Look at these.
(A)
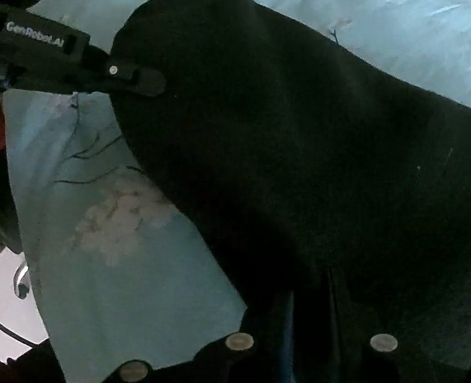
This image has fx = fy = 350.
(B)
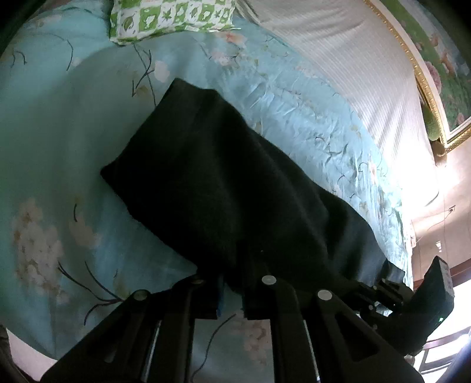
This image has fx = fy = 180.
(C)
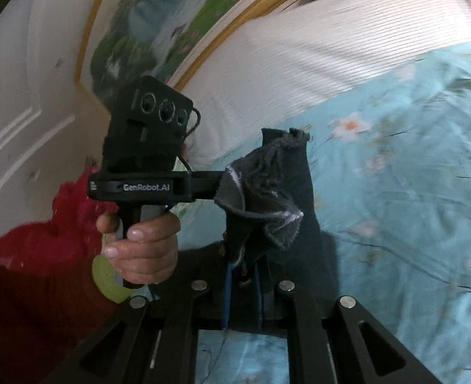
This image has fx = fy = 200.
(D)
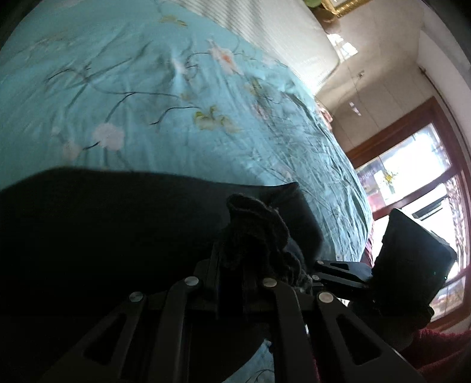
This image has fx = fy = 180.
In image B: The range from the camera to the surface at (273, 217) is 5.6 inches.
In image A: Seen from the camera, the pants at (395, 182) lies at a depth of 5.1 inches.
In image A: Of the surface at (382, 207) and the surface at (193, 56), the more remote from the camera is the surface at (193, 56).
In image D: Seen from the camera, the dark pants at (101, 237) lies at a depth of 4.0 inches.
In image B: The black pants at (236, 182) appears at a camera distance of 5.7 inches.
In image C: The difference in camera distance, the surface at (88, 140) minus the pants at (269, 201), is 56.2 inches.
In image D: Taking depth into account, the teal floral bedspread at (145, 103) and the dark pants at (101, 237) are 5.7 inches apart.
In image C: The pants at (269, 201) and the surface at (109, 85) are 55.4 inches apart.
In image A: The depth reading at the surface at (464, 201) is 4.6 inches.
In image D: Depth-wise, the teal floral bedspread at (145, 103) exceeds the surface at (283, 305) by 4.2 inches.
